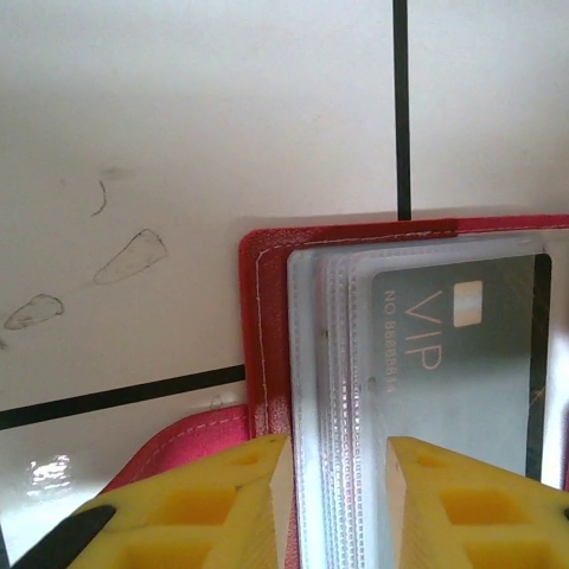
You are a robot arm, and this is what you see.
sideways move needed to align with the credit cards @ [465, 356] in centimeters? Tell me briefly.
About 3.2 centimetres right.
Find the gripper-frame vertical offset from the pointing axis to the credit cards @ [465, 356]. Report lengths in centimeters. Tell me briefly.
Target offset 0.4 centimetres up.
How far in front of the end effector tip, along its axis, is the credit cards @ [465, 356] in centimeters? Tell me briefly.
Roughly 3.0 centimetres ahead of the tips.
